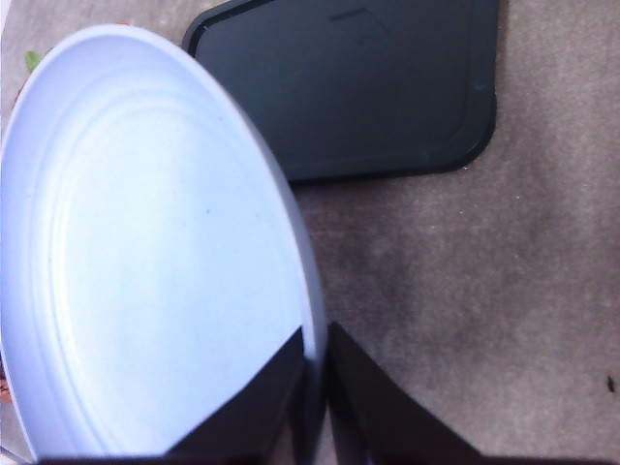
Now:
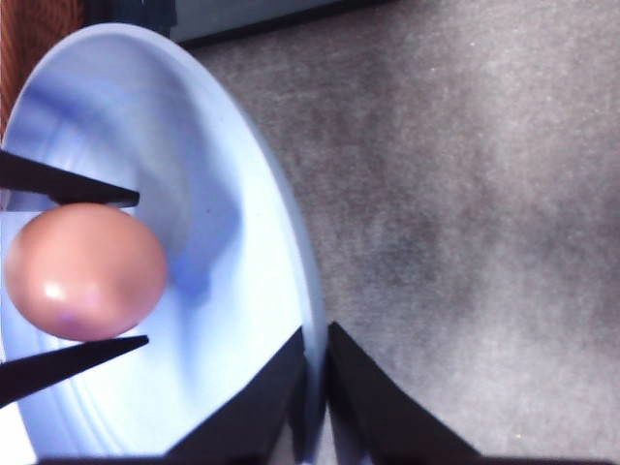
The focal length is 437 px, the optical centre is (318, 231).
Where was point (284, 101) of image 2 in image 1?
[317, 236]
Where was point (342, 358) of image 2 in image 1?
on the gripper
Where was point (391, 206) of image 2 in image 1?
[400, 326]
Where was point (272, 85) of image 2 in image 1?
[309, 224]
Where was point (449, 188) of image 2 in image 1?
[445, 315]
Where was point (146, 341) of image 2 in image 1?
hidden
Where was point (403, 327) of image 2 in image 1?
hidden
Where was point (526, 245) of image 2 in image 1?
[504, 364]
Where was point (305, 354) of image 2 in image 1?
on the gripper
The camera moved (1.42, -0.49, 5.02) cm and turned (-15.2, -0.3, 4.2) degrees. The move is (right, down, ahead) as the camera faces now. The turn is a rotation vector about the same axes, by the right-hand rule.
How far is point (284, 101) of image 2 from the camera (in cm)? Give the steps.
Match in image 1: (317, 236)
Lens distortion: small
With the camera's turn undone = (317, 236) rotated by (15.2, 0.3, -4.2) degrees = (315, 118)
Shift in x = 315 - 284 = 31 px
Pixels from centre = 315 - 318 = -3 px
Depth = (focal length · move right - pixels from centre · move ahead) / shift = (437 · 1.42 - (-3) · 5.02) / 31 = (620.54 - (-15.06)) / 31 = 635.6 / 31 = 20.5 cm
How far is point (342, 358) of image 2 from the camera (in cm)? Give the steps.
Match in image 1: it moves with the camera, so can't triangulate
Depth ≈ 9.9 cm
